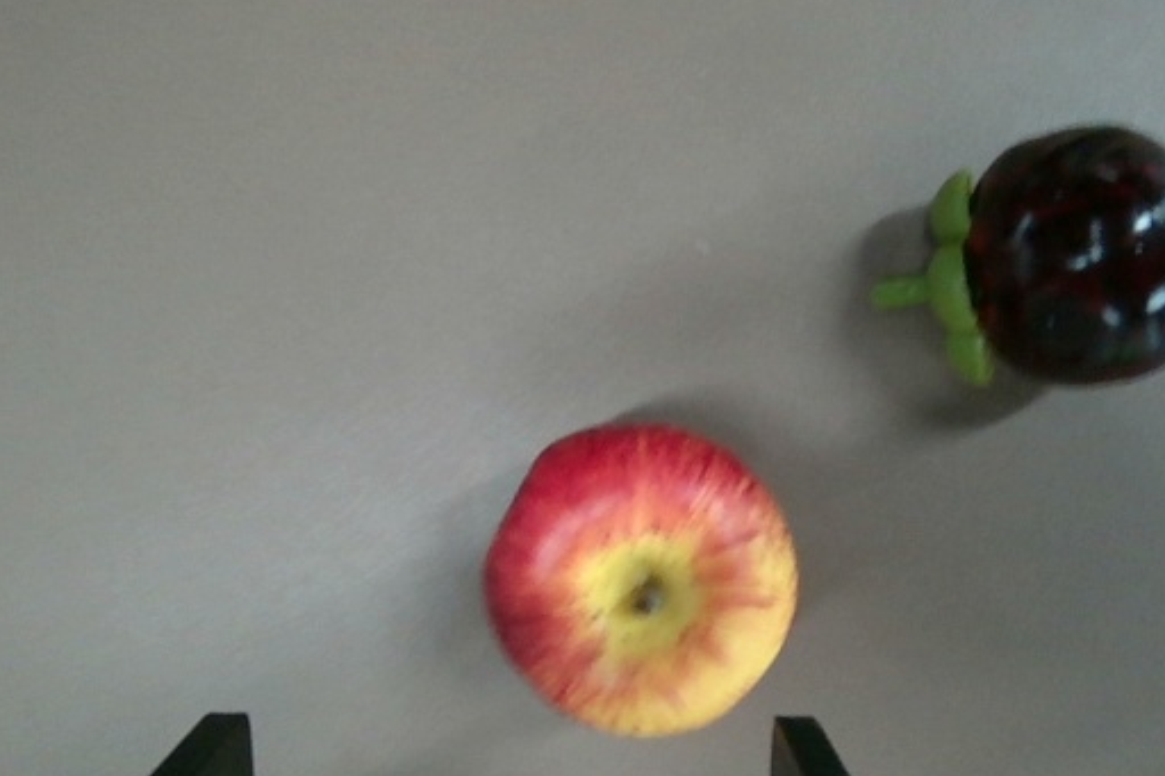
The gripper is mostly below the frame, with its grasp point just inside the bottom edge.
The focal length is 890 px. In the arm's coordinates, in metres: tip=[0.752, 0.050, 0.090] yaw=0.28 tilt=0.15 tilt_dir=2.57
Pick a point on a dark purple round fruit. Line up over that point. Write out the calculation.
Dark purple round fruit: at (1097, 240)
Where the gripper would land: (537, 708)
Offset right in the image ≈ 0.125 m
Offset up in the image ≈ 0.102 m
Image right, in the arm's axes = (cos(yaw), sin(yaw)) = (cos(0.28), sin(0.28)) = (0.961, 0.276)
Image up, in the arm's axes = (-sin(yaw), cos(yaw)) = (-0.276, 0.961)
Move = offset right × image right + offset up × image up = 0.125 × (0.961, 0.276) + 0.102 × (-0.276, 0.961) = (0.092, 0.133) m
Goal = tip + move = (0.752, 0.050) + (0.092, 0.133) = (0.844, 0.183) m
Distance to move = √(0.092² + 0.133²) = 0.162 m
Lined up to begin with (within 0.02 m)? 0.162 ≥ 0.02, so no
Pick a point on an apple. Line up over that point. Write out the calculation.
Apple: at (642, 558)
Where the gripper would land: (537, 708)
Offset right in the image ≈ 0.025 m
Offset up in the image ≈ 0.035 m
Image right, in the arm's axes = (cos(yaw), sin(yaw)) = (cos(0.28), sin(0.28)) = (0.961, 0.276)
Image up, in the arm's axes = (-sin(yaw), cos(yaw)) = (-0.276, 0.961)
Move = offset right × image right + offset up × image up = 0.025 × (0.961, 0.276) + 0.035 × (-0.276, 0.961) = (0.014, 0.041) m
Goal = tip + move = (0.752, 0.050) + (0.014, 0.041) = (0.766, 0.091) m
Distance to move = √(0.014² + 0.041²) = 0.043 m
Lined up to begin with (within 0.02 m)? 0.043 ≥ 0.02, so no
